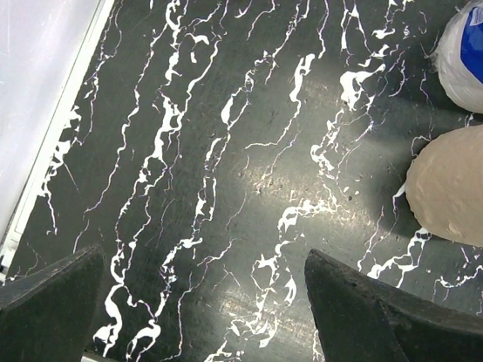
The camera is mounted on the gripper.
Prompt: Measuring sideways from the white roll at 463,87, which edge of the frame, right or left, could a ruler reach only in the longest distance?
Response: left

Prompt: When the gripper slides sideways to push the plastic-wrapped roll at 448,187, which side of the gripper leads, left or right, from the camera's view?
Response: right

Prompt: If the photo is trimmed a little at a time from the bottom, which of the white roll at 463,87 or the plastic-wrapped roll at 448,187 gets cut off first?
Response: the plastic-wrapped roll

